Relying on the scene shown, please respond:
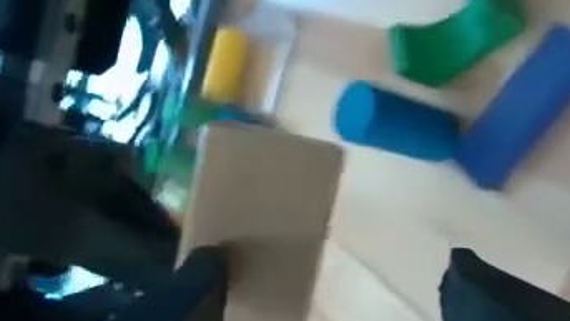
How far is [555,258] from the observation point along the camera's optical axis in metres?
0.221

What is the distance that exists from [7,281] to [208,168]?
0.088m

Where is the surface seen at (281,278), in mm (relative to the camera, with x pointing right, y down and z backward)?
(-1, 25, -112)

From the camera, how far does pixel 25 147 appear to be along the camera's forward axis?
13.2 cm

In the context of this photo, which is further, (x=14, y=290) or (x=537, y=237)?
(x=537, y=237)

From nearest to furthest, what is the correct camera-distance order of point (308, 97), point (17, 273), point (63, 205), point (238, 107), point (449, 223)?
point (63, 205) < point (17, 273) < point (449, 223) < point (308, 97) < point (238, 107)

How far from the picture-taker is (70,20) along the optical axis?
0.507 feet

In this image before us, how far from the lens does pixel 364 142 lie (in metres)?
0.253

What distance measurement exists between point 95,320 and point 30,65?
0.241 ft

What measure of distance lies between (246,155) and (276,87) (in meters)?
0.344

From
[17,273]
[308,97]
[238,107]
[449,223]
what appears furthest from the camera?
[238,107]

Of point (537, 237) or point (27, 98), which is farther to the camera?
point (537, 237)

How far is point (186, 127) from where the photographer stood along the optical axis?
46.5 cm

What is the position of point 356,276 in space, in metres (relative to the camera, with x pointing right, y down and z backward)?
(0.043, 0.070, -0.322)

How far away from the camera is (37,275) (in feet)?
0.540

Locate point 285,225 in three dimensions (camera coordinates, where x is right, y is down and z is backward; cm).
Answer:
(0.0, 1.3, -11.1)

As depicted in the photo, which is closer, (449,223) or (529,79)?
(529,79)

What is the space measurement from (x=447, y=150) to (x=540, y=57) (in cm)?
6.6

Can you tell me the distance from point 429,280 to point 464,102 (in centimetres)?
9.3

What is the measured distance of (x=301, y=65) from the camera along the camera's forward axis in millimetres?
422

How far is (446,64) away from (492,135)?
56mm

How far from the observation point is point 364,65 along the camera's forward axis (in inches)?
13.96

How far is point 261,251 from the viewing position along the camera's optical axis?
111mm
